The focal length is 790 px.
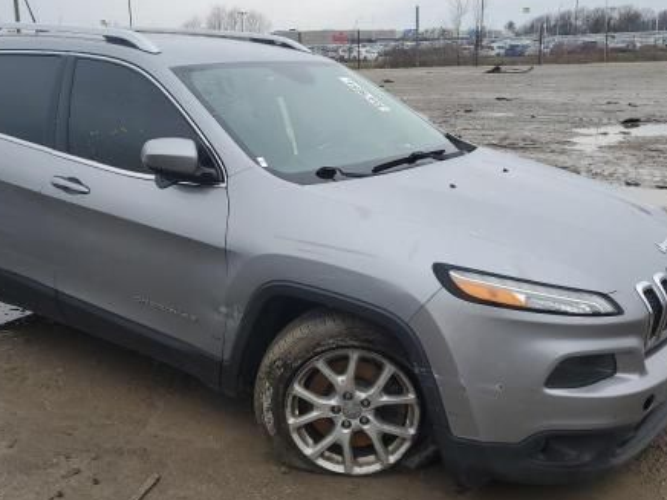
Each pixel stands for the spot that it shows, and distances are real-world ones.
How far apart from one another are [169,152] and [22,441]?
5.01 feet

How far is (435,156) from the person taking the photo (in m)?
3.95

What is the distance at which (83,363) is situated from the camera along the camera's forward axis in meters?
4.46

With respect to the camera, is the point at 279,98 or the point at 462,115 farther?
the point at 462,115

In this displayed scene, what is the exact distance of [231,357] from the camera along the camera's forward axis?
336cm

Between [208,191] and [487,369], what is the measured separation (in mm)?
1385

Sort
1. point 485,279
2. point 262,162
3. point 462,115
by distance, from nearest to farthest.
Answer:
point 485,279, point 262,162, point 462,115

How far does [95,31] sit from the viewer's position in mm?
3983

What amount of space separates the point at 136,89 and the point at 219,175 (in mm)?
715

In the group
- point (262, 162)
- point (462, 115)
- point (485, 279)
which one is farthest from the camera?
point (462, 115)

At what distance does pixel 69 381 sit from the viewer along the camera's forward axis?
166 inches

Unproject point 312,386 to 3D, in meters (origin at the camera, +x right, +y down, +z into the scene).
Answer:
(-0.09, 0.56, 3.24)

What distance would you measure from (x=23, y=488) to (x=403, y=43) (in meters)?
56.9

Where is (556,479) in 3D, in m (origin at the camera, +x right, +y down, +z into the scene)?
(0.80, 0.83, 2.88)

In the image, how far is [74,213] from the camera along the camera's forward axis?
3.78m

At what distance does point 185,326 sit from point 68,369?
1.26m

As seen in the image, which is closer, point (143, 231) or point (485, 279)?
point (485, 279)

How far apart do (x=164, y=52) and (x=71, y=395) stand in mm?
1817

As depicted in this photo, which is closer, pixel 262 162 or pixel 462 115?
pixel 262 162

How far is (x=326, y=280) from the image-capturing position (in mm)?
3002

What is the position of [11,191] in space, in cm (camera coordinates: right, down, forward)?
(-168, -30, 406)

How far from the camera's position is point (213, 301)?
3.36m

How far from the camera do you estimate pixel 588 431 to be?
2799 millimetres
